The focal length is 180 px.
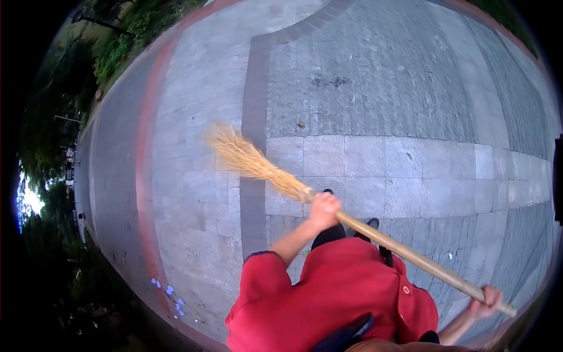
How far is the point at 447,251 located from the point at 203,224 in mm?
2274

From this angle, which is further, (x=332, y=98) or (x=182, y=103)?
(x=182, y=103)

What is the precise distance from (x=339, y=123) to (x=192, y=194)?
5.183 feet

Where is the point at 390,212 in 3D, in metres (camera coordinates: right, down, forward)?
(0.714, 0.235, 1.147)

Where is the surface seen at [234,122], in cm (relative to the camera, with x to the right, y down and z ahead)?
(-50.9, -51.2, 150.8)

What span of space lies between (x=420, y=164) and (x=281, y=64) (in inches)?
56.18

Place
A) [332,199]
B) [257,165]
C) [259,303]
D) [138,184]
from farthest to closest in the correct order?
1. [138,184]
2. [257,165]
3. [332,199]
4. [259,303]

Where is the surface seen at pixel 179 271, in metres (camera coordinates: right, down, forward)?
(-1.523, 1.250, 1.873)

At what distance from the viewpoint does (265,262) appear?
0.327m

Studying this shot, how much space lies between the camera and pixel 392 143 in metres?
1.162

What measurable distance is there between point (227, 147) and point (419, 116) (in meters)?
1.380

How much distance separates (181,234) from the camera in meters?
1.785

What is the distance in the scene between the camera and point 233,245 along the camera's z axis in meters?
1.595

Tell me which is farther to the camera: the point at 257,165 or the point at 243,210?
the point at 243,210

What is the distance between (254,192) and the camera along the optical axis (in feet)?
4.792

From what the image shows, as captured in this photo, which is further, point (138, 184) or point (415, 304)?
point (138, 184)

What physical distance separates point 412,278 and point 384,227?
0.587m

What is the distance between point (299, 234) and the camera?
0.465 meters

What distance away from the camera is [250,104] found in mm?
1468

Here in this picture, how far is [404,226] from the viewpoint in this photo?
3.630ft

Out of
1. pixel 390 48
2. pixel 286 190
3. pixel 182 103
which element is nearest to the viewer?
pixel 286 190

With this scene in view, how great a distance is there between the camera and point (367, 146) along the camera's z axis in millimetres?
1207

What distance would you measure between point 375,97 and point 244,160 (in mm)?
1075
